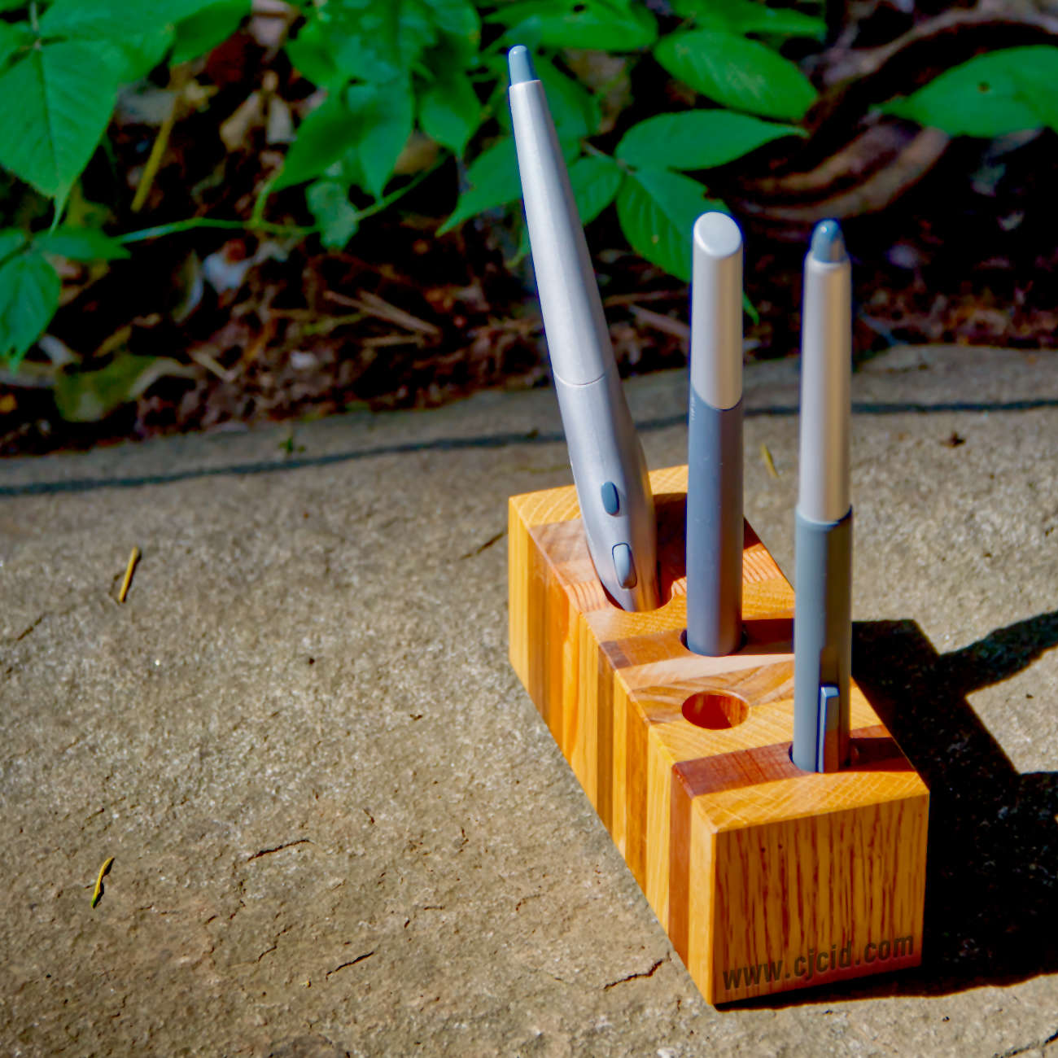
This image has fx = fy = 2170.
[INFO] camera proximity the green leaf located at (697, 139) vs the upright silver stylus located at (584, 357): the upright silver stylus
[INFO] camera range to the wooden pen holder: 18 inches
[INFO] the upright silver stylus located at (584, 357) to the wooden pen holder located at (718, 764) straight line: 4 inches
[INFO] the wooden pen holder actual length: 5 inches
